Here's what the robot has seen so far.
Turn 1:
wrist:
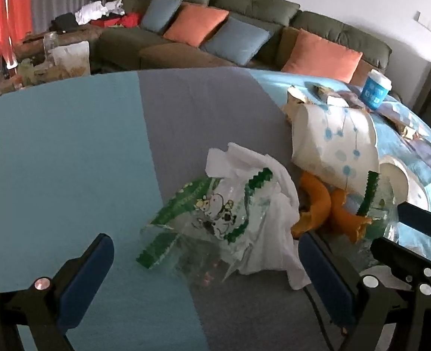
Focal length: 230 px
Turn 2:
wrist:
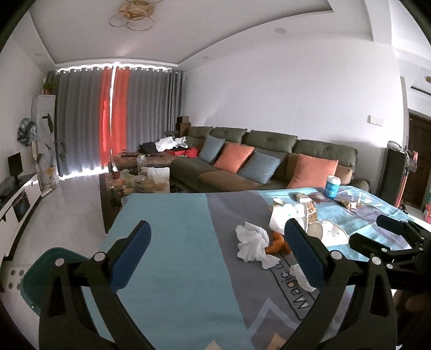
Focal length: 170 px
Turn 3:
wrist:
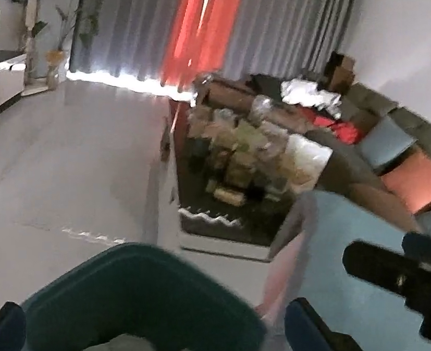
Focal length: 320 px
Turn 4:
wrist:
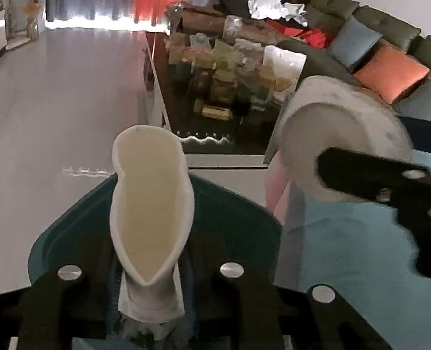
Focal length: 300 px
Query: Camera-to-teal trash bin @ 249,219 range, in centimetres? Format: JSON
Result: {"answer_cm": 31.9}
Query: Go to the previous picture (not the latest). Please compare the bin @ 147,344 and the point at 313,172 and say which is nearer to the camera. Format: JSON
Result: {"answer": "bin @ 147,344"}
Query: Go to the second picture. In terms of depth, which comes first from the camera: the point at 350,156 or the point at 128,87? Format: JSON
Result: {"answer": "point at 350,156"}
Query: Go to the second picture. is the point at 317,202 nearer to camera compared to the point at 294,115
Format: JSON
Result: {"answer": true}
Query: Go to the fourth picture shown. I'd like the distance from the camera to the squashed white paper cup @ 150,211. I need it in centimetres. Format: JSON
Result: {"answer_cm": 10.0}
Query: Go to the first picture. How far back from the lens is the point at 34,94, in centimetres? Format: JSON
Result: {"answer_cm": 20.8}
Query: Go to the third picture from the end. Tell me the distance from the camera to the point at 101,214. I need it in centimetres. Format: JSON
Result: {"answer_cm": 152.6}
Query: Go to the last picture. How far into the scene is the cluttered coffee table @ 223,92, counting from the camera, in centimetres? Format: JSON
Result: {"answer_cm": 107.1}
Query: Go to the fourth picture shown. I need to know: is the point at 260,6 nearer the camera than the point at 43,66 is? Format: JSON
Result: {"answer": false}
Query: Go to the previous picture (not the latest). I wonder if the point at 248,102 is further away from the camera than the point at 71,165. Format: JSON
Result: {"answer": true}
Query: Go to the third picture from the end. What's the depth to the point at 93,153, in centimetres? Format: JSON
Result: {"answer_cm": 278.8}
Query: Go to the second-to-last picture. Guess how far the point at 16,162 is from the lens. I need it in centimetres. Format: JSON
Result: {"answer_cm": 156.1}
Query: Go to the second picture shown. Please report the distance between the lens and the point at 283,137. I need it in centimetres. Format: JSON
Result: {"answer_cm": 180.0}
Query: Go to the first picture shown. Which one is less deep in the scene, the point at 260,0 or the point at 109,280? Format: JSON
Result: {"answer": "point at 109,280"}
